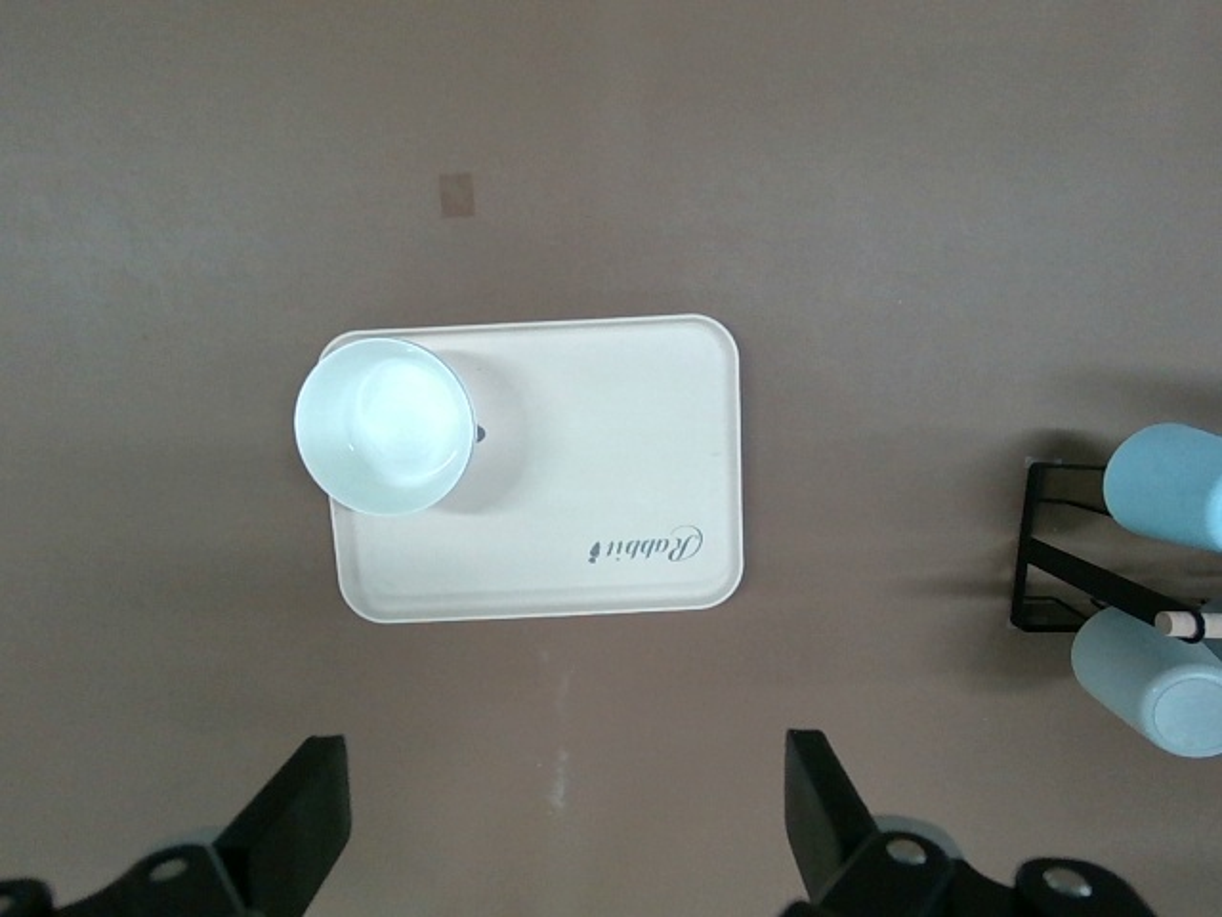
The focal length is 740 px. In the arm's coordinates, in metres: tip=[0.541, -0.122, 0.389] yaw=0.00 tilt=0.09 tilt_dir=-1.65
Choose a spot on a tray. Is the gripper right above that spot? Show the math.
Tray: at (611, 480)
Spot straight below the gripper: (606, 456)
Gap right in the picture ≈ 0.004 m
Gap up in the picture ≈ -0.018 m
Picture right, in the arm's axes = (cos(yaw), sin(yaw)) = (cos(0.00), sin(0.00)) = (1.000, 0.000)
Picture up, in the arm's axes = (-sin(yaw), cos(yaw)) = (0.000, 1.000)
Move = gap right × picture right + gap up × picture up = 0.004 × (1.000, 0.000) + (-0.018) × (0.000, 1.000) = (0.004, -0.018) m
Goal = tip + move = (0.541, -0.122) + (0.004, -0.018) = (0.545, -0.140) m
Distance to move = √(0.004² + (-0.018)²) = 0.018 m
Lined up (within 0.02 m)? 0.018 < 0.02, so yes
